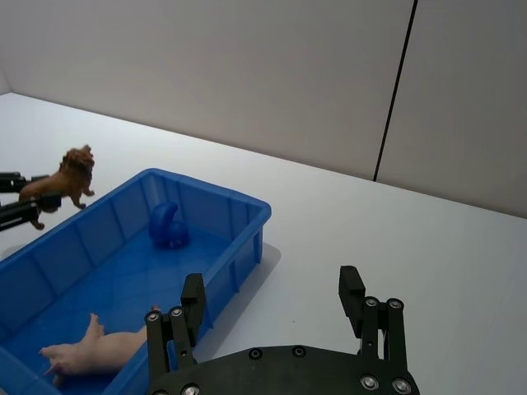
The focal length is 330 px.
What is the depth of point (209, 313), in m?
0.29
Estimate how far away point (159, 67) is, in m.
0.60
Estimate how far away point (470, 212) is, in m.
0.45
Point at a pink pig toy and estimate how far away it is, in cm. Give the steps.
Location: (101, 353)
Endpoints: (89, 324), (100, 373)
Size in pixels = √((100 − 89)² + (373 − 324)²) = 50 px
Physical size ≈ 4.1 cm
Distance = focal length × physical size ÷ size in pixels = 330 × 4.1 ÷ 50 = 27.1 cm
